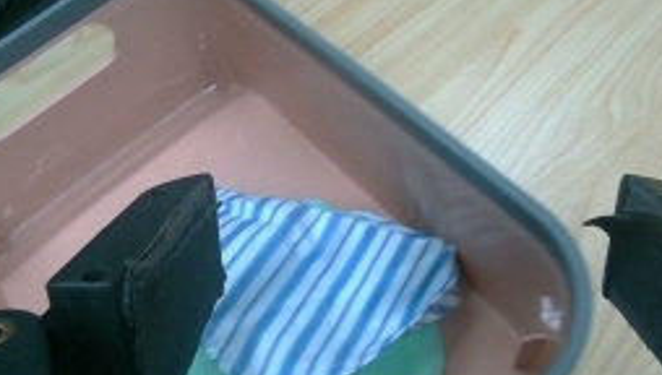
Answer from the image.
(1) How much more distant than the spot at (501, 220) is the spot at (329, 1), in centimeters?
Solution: 19.1cm
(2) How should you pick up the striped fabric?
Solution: Pinch a raised fold of it gently between the gripper fingers and lift it slowly straight up so it clears the sides.
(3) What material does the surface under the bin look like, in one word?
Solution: Wood
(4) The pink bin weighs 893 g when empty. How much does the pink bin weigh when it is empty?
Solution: 893 g
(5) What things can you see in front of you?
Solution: I can see a pink bin with a grey rim holding a blue and white striped cloth and something green, on a wood-grain surface.
